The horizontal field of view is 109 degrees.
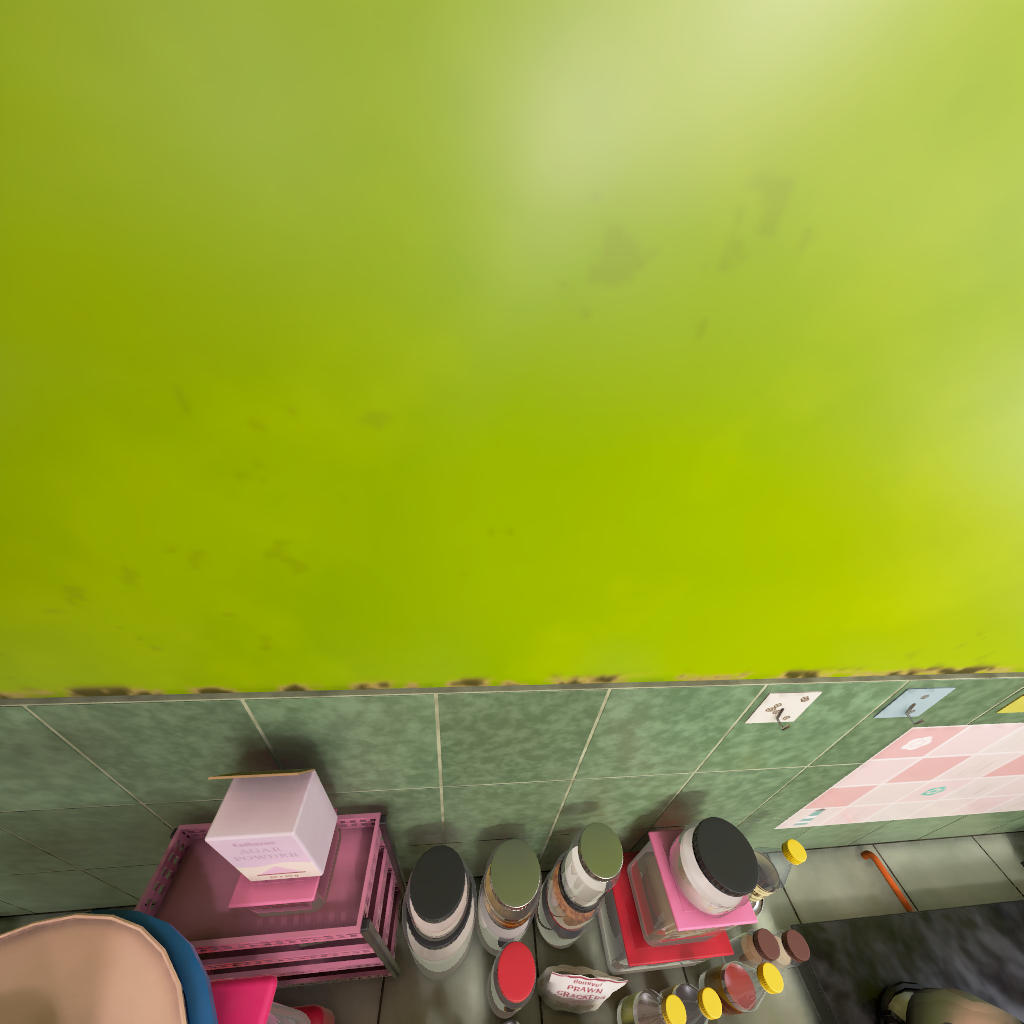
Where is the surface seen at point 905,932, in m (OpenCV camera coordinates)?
(0.807, 0.863, 0.751)

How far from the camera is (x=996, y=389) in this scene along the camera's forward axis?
0.849ft

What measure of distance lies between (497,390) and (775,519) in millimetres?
259

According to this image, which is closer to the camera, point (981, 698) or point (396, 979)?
point (981, 698)

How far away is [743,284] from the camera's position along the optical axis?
21.0 centimetres

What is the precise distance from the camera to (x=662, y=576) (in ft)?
1.110

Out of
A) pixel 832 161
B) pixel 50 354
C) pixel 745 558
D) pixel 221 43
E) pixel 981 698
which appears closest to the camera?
pixel 221 43

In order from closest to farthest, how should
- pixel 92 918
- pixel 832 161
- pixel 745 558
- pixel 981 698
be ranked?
1. pixel 832 161
2. pixel 745 558
3. pixel 92 918
4. pixel 981 698

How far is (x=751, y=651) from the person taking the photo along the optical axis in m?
0.418

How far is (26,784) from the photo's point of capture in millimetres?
444

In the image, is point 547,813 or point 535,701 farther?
point 547,813

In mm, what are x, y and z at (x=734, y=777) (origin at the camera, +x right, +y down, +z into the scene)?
(370, 442, 609)

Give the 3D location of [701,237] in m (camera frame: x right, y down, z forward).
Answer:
(0.101, -0.147, 0.196)

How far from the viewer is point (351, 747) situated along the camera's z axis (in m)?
0.455

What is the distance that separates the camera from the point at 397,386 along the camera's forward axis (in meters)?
0.226

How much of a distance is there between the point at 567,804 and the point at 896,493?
0.640 metres

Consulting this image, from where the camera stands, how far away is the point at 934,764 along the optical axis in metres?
0.645

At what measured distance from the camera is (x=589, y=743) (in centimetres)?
50.0

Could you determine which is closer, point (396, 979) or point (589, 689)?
point (589, 689)

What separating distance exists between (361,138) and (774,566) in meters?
0.422

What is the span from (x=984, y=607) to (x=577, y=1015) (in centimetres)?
96.1

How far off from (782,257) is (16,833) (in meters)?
1.085

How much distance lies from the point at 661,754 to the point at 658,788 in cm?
13.1
